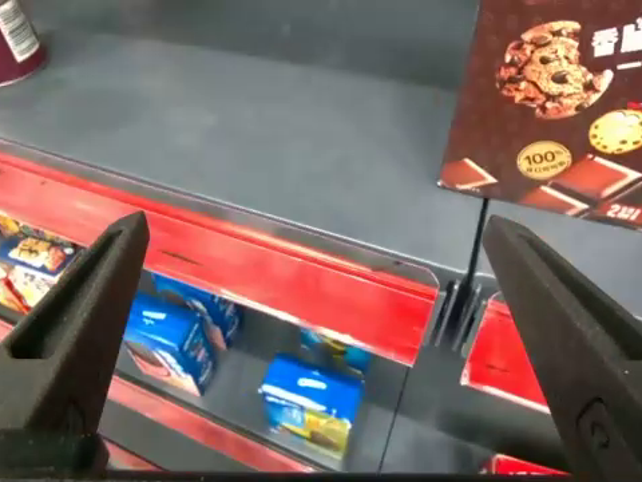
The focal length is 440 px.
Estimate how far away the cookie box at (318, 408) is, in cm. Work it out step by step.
True size ≈ 9.9 cm
Endpoints: (259, 389), (353, 420)
Size in pixels = √((353 - 259)² + (420 - 389)²) = 99 px
Depth = focal length × true size / size in pixels = 440 × 9.9 / 99 = 44.0 cm
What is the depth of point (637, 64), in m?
0.149
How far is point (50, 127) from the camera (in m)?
0.271
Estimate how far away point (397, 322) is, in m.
0.196
